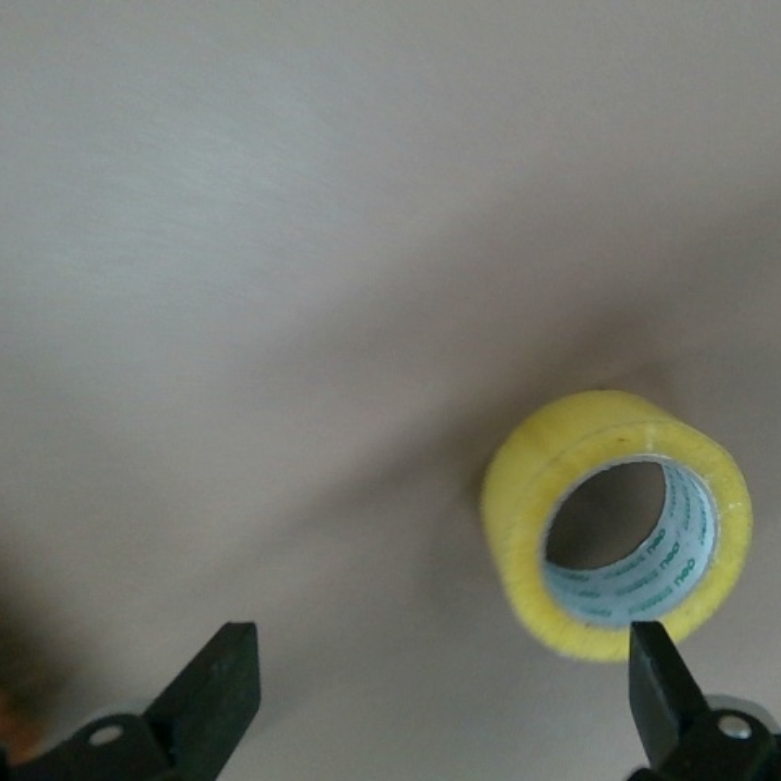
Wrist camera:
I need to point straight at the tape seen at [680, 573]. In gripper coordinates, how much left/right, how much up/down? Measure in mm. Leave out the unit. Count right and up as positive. [99, -28]
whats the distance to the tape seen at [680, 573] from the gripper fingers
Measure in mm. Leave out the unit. 157
